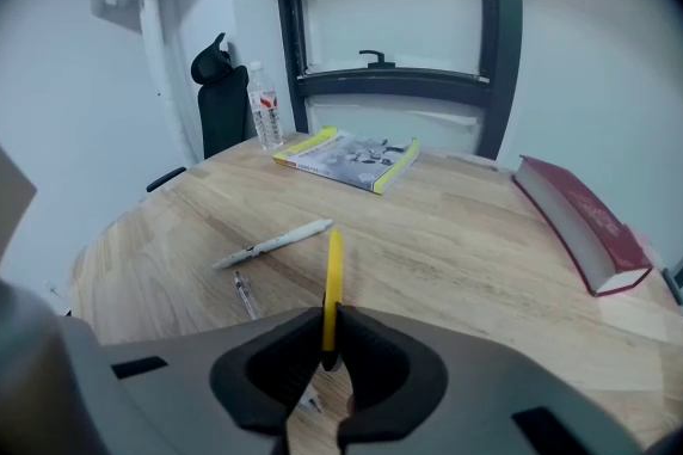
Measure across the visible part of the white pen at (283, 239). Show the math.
True size ≈ 14.7 cm
Endpoints: (212, 267), (332, 221)
Apparent size = √((332 - 212)² + (267 - 221)²) = 129 px
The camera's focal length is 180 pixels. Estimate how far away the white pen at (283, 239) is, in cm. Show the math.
Depth = focal length × true size / apparent size = 180 × 14.7 / 129 = 20.5 cm
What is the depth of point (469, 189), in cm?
25.6
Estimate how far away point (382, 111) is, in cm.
73.7
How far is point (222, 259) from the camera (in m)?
0.178
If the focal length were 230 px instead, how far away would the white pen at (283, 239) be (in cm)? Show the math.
Depth = focal length × true size / apparent size = 230 × 14.7 / 129 = 26.2 cm
